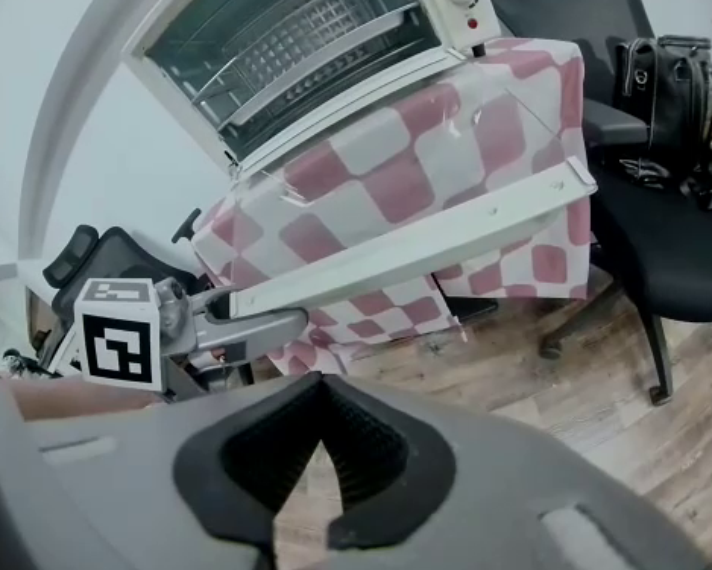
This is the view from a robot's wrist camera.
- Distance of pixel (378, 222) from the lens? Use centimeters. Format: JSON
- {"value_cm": 29}
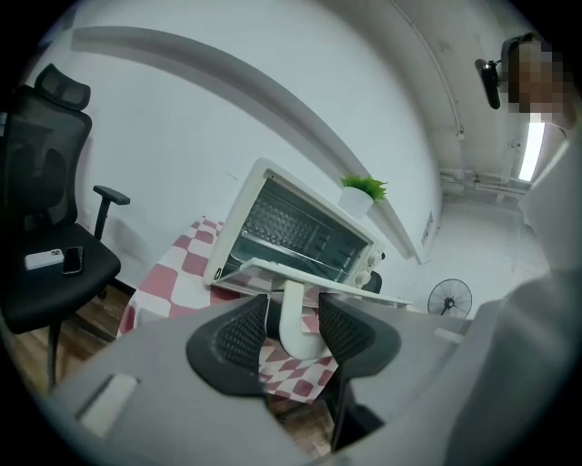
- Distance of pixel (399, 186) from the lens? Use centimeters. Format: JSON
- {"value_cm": 100}
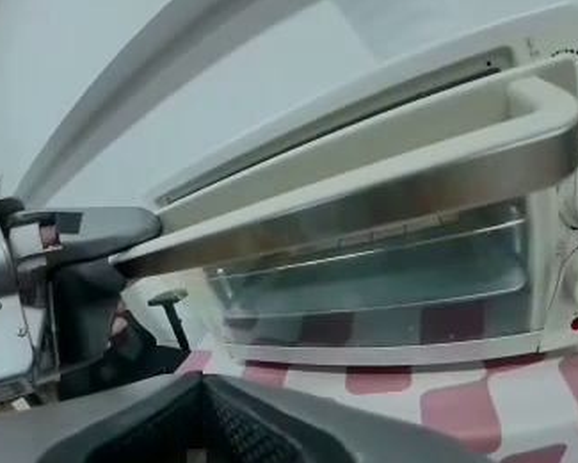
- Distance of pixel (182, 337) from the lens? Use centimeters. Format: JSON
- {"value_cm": 93}
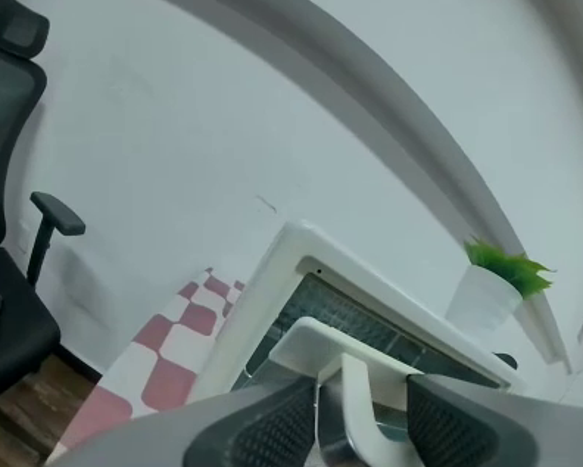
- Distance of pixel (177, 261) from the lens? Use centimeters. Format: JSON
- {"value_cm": 66}
